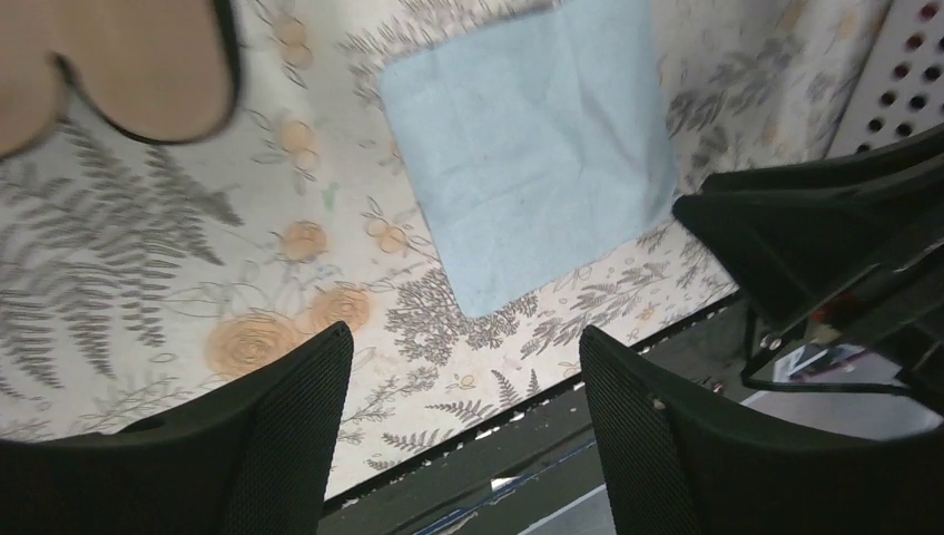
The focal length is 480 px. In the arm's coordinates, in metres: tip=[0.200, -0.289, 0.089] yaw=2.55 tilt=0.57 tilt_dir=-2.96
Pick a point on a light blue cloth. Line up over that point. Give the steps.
Light blue cloth: at (525, 110)
Spot straight below the gripper: (392, 233)
Gap right in the image ≈ 0.066 m
Gap up in the image ≈ 0.050 m
Image right, in the arm's axes = (cos(yaw), sin(yaw)) = (cos(2.55), sin(2.55)) = (-0.830, 0.558)
Image up, in the arm's axes = (-sin(yaw), cos(yaw)) = (-0.558, -0.830)
Move = gap right × image right + gap up × image up = 0.066 × (-0.830, 0.558) + 0.050 × (-0.558, -0.830) = (-0.083, -0.005) m
Goal = tip + move = (0.200, -0.289) + (-0.083, -0.005) = (0.117, -0.294) m
Length of the move = √((-0.083)² + (-0.005)²) = 0.083 m
Lined up before moving (within 0.02 m)? 0.083 ≥ 0.02, so no
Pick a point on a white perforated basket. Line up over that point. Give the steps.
White perforated basket: at (896, 103)
Spot straight below the gripper: (392, 233)
Gap right in the image ≈ 0.290 m
Gap up in the image ≈ 0.045 m
Image right, in the arm's axes = (cos(yaw), sin(yaw)) = (cos(2.55), sin(2.55)) = (-0.830, 0.558)
Image up, in the arm's axes = (-sin(yaw), cos(yaw)) = (-0.558, -0.830)
Move = gap right × image right + gap up × image up = 0.290 × (-0.830, 0.558) + 0.045 × (-0.558, -0.830) = (-0.266, 0.124) m
Goal = tip + move = (0.200, -0.289) + (-0.266, 0.124) = (-0.066, -0.165) m
Length of the move = √((-0.266)² + 0.124²) = 0.293 m
Lined up before moving (within 0.02 m)? 0.293 ≥ 0.02, so no
